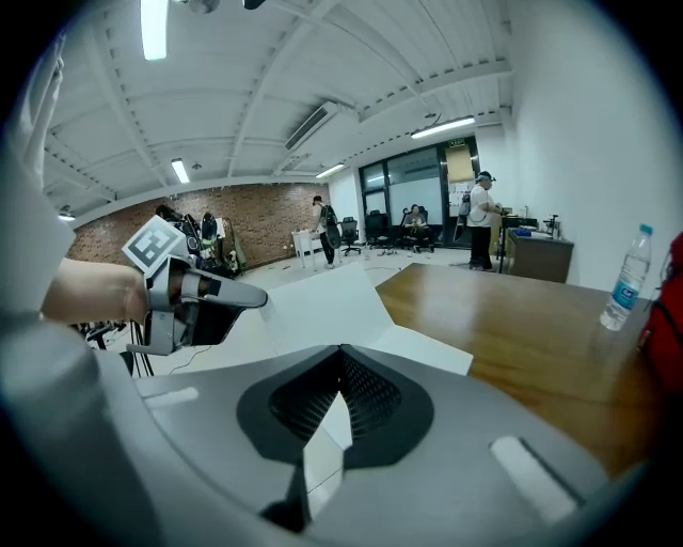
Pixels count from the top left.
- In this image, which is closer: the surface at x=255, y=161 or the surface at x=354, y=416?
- the surface at x=354, y=416
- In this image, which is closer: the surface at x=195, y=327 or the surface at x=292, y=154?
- the surface at x=195, y=327
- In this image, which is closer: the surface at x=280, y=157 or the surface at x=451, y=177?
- the surface at x=451, y=177
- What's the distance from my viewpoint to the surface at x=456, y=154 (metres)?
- 2.70 meters
